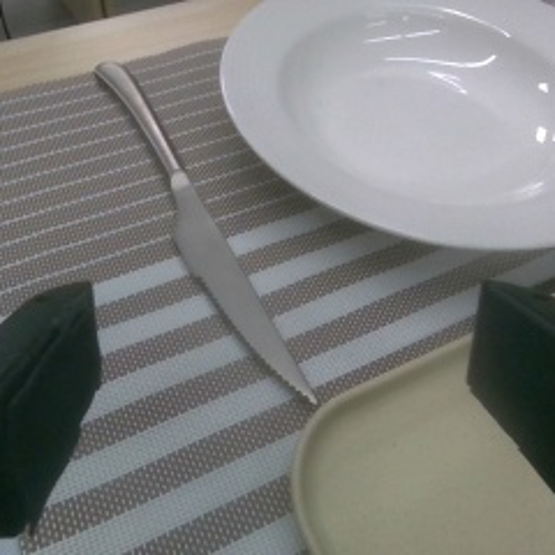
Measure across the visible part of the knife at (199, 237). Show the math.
Real size ≈ 2.0 cm
Edges: (179, 250), (217, 228)
Size in pixels = √((217 − 179)² + (250 − 228)²) = 44 px
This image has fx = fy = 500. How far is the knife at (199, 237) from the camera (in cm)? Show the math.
Depth = focal length × real size / size in pixels = 500 × 2.0 / 44 = 22.7 cm
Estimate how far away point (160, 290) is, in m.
0.212
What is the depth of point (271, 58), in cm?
25.8
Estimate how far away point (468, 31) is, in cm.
29.1
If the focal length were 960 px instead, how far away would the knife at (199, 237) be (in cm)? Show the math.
Depth = focal length × real size / size in pixels = 960 × 2.0 / 44 = 43.6 cm
